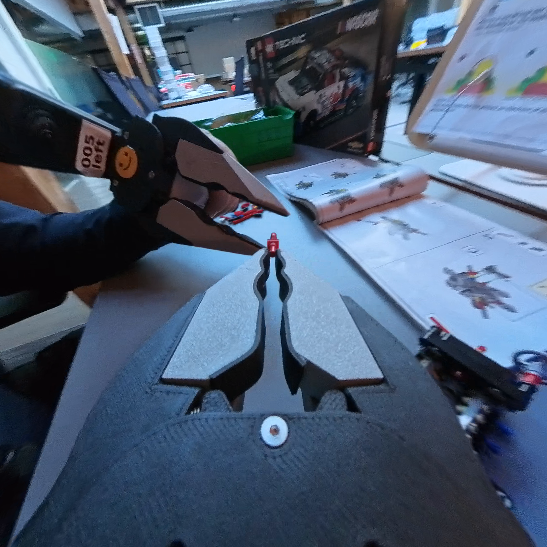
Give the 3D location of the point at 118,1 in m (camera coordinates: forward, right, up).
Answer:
(4.843, -3.280, 5.739)

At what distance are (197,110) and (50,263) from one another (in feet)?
5.16

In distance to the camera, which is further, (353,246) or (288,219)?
(288,219)

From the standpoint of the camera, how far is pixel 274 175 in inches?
21.81

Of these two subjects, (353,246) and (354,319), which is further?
(353,246)

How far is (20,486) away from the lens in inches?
7.88

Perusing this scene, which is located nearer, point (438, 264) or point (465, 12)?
point (438, 264)

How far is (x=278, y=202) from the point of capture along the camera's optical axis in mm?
163

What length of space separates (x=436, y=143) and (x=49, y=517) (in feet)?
1.66

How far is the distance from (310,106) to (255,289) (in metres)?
0.71

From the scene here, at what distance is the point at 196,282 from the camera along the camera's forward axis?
0.30m

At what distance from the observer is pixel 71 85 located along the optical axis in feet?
14.20

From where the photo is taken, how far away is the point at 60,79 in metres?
4.13

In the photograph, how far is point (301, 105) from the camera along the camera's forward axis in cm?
64.6

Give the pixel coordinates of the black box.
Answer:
(325, 74)

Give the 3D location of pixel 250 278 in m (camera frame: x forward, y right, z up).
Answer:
(0.105, -0.010, -0.002)

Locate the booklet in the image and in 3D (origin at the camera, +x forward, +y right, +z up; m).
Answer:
[355,186], at (0.363, 0.130, 0.137)

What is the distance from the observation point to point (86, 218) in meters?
0.30

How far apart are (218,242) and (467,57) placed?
0.48 meters

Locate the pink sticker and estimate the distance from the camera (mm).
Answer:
[93,152], 176 mm
